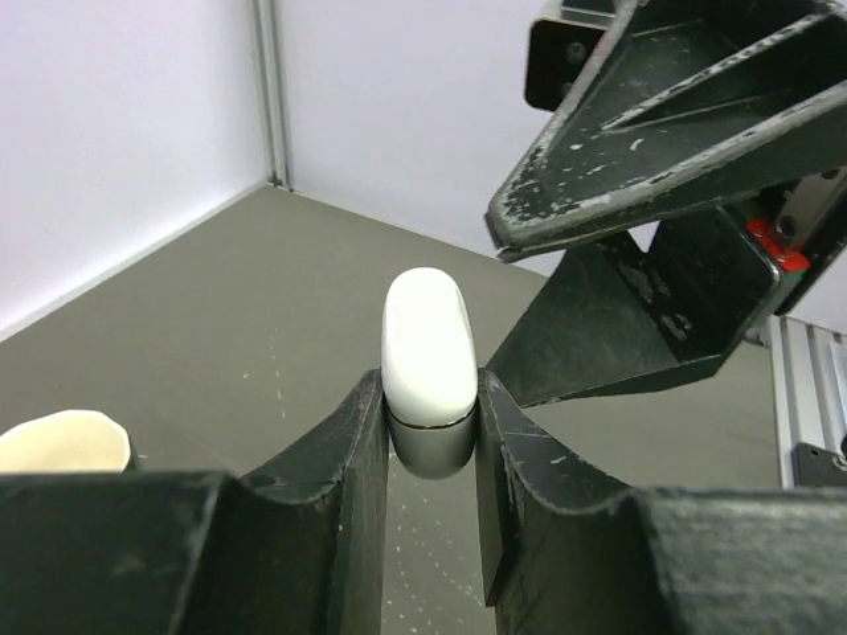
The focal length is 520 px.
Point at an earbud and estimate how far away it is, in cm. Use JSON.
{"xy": [428, 340], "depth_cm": 11.7}
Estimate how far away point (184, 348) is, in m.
0.509
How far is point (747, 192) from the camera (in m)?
0.105
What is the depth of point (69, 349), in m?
0.494
